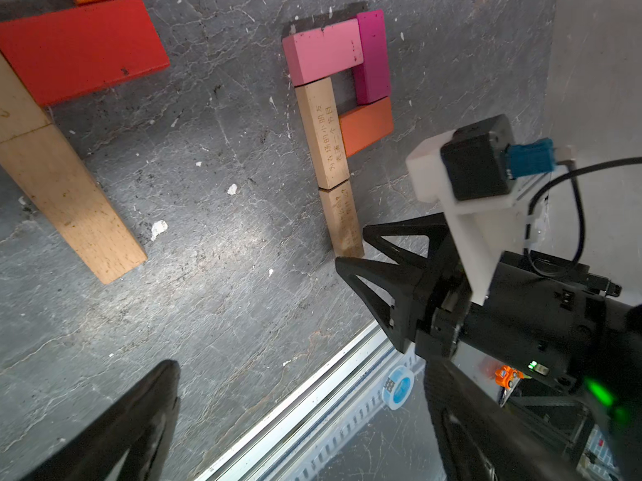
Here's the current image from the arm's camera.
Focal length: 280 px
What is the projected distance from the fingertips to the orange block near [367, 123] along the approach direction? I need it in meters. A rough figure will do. 0.18 meters
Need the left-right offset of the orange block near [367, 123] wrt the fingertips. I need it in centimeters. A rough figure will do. Right by 5 centimeters
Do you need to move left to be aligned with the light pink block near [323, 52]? No
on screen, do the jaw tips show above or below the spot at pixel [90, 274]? Below
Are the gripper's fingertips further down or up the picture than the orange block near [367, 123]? Down
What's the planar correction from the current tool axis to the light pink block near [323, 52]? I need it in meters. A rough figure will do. Right by 0.01 meters and up by 0.10 meters
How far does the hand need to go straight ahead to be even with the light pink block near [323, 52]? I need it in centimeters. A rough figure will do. 16 centimeters
